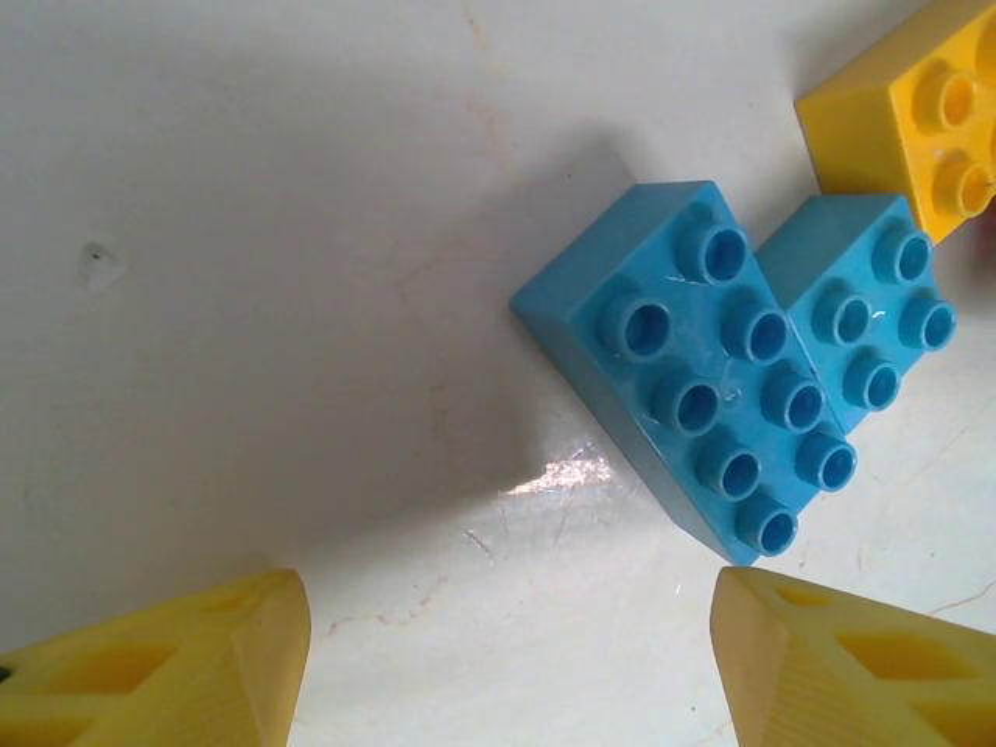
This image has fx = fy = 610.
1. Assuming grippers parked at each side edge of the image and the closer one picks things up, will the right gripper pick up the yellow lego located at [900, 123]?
yes
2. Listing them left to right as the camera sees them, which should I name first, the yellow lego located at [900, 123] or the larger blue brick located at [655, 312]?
the larger blue brick
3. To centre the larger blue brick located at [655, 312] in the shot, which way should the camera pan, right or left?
right
